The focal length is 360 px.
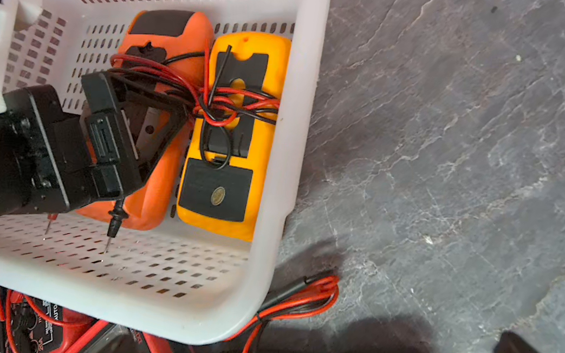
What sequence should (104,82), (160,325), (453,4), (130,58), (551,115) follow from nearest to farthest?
(160,325) → (104,82) → (551,115) → (453,4) → (130,58)

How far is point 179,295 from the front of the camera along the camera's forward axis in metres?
0.204

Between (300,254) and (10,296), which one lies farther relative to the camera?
(10,296)

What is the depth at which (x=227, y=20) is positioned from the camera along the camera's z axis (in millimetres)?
330

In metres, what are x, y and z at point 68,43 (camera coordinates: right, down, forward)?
(-0.224, -0.133, 0.394)

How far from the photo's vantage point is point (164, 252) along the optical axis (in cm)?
26.5

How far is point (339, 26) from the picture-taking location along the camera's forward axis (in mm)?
294

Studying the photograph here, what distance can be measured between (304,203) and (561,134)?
179 millimetres

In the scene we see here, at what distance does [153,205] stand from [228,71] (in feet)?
0.343

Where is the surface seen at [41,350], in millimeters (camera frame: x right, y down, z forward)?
(-181, 121, 300)

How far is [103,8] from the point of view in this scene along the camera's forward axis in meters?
0.384

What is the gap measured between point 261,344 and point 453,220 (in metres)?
0.159

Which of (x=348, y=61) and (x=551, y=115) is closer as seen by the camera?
(x=551, y=115)

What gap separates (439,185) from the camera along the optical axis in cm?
24.5

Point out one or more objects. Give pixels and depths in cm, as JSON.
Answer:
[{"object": "orange multimeter", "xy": [157, 192], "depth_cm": 27.0}, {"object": "white basket", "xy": [313, 52], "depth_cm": 17.7}, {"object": "yellow multimeter", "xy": [242, 181], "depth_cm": 24.9}]

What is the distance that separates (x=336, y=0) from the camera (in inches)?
11.80

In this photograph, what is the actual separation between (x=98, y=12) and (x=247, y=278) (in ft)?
1.143

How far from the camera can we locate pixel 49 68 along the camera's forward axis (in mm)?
383
